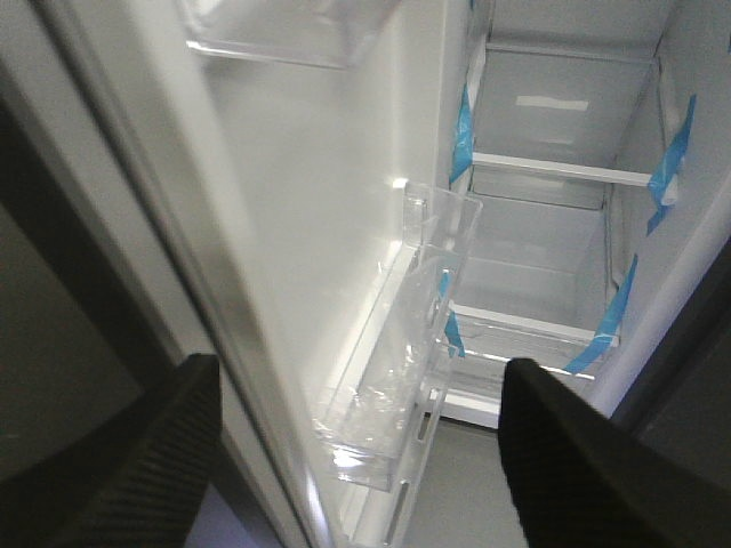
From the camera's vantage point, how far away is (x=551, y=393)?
0.332 ft

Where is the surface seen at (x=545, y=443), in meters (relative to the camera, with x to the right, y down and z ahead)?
(0.030, 0.032, 0.096)

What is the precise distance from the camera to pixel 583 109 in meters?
1.073

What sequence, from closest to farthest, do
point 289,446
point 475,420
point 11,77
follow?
point 11,77 → point 289,446 → point 475,420

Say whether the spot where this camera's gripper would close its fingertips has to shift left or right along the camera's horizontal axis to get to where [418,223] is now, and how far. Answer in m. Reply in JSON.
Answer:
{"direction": "right", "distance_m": 0.047}

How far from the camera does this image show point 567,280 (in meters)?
1.254

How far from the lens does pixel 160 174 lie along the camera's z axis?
0.138m

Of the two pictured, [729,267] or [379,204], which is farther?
[729,267]

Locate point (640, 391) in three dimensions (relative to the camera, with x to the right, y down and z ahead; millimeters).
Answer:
(414, 204, 859)

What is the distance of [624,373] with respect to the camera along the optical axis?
2.946ft

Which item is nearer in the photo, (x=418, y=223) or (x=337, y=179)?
(x=337, y=179)

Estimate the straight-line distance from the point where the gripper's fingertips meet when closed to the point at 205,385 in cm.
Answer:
3.4

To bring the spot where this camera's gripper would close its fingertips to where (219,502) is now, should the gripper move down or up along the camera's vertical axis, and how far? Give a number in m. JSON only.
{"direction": "down", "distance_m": 0.092}

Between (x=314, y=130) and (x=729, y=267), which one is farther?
(x=729, y=267)

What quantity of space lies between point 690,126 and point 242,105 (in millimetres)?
703

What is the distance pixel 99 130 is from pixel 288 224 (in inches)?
6.86

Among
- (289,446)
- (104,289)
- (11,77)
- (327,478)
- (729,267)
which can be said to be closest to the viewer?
(11,77)

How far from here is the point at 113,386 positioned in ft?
0.622

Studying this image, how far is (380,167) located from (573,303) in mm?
903

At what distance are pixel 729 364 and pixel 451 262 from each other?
42.6cm

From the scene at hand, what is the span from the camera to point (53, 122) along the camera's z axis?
115 mm

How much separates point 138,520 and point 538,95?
1.117 meters

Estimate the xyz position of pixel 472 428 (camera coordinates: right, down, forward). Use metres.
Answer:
(0.226, 0.368, 1.205)

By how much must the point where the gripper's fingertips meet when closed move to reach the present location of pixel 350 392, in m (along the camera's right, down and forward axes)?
(-0.012, 0.071, 0.297)

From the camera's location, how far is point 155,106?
122 millimetres

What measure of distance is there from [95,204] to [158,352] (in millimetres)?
60

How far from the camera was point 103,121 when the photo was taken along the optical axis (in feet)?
0.409
